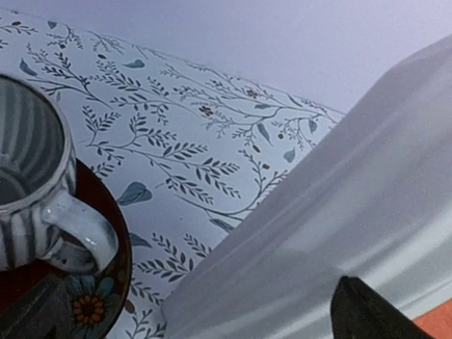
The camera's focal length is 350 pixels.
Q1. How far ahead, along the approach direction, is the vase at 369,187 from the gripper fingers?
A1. About 0.4 inches.

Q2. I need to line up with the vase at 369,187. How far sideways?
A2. Best guess: 1.9 inches right.

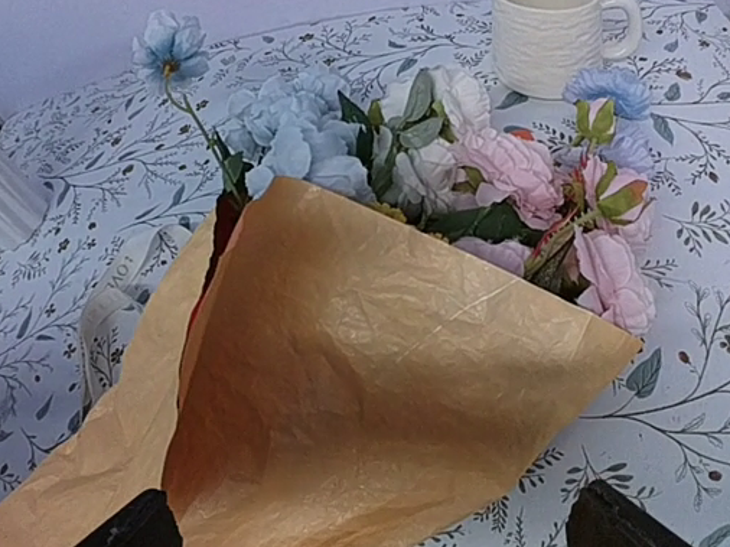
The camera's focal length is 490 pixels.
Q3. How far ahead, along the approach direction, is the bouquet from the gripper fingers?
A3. About 4.4 inches.

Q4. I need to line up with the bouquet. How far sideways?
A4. Best guess: 0.2 inches right.

